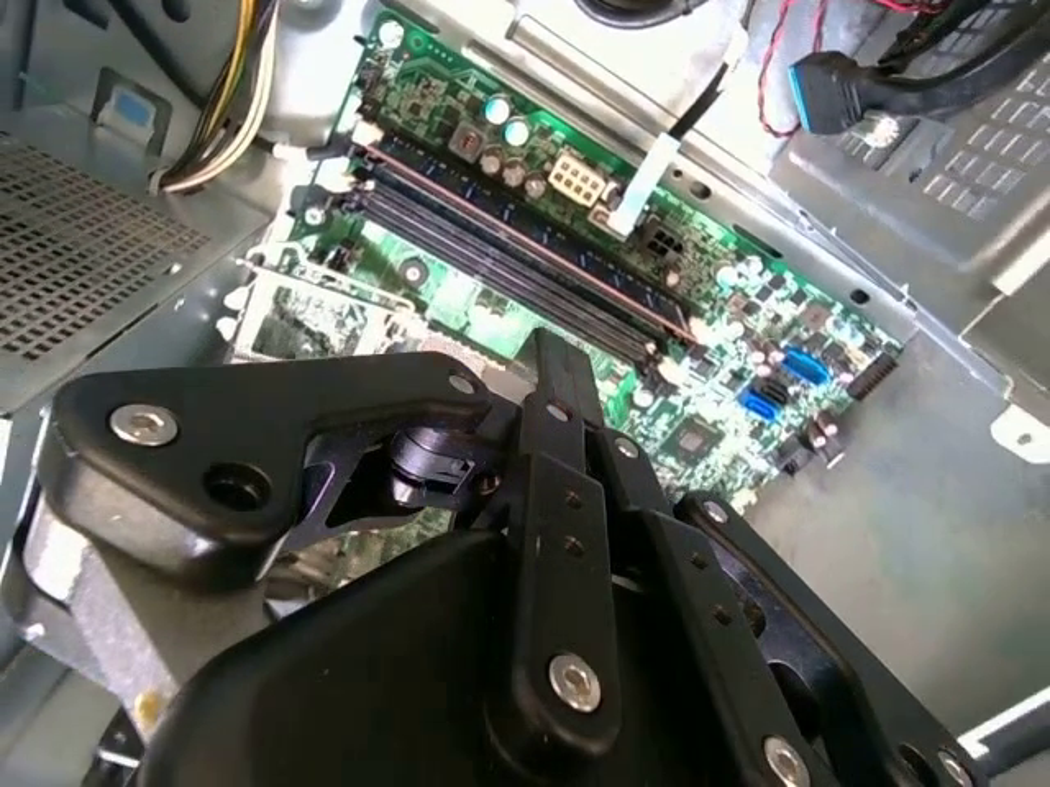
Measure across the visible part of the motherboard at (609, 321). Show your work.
True size ~ 23.3 cm
Edges: (327, 188), (838, 429)
Apparent size = sqrt((838 - 327)**2 + (429 - 188)**2) = 565 px
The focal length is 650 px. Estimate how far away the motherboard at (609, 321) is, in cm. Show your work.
Distance = focal length * true size / apparent size = 650 * 23.3 / 565 = 26.8 cm
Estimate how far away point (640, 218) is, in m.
0.245
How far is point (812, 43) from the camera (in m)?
0.229
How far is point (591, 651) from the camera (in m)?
0.067
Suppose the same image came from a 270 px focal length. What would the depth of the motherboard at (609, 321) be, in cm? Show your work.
Distance = focal length * true size / apparent size = 270 * 23.3 / 565 = 11.1 cm
